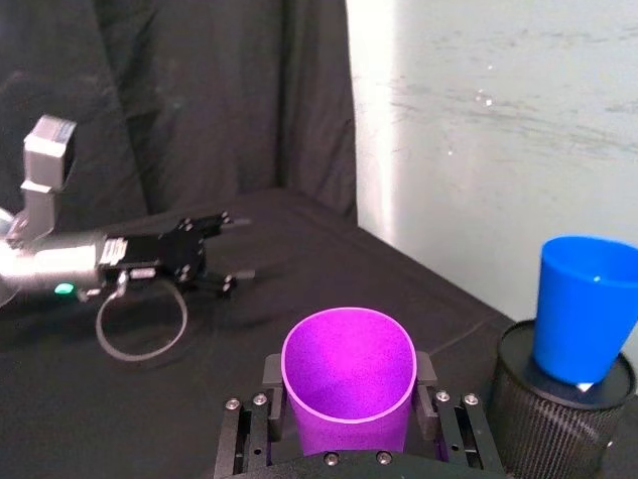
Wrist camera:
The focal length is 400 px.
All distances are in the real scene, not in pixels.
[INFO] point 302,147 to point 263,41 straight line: 24.5 cm
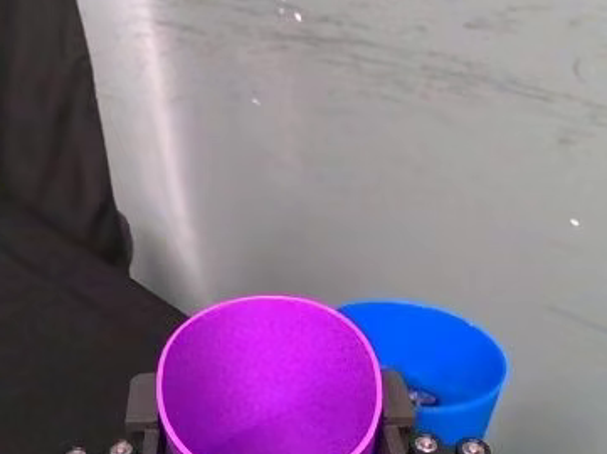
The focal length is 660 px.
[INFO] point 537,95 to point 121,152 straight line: 72.3 cm
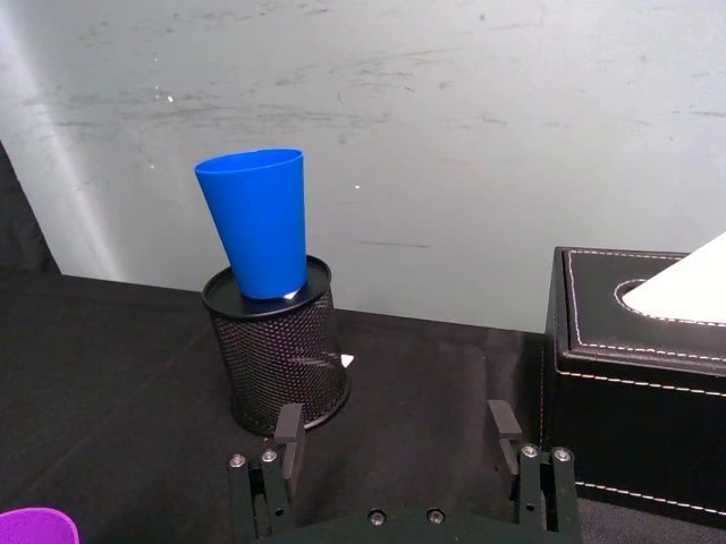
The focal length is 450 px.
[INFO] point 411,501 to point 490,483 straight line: 4.7 cm
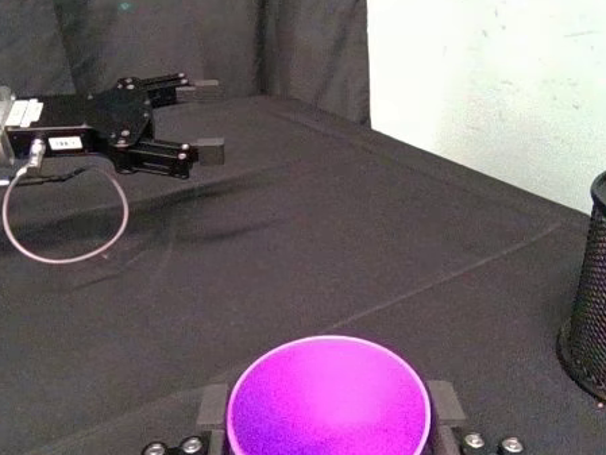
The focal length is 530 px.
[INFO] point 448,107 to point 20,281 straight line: 78.8 cm
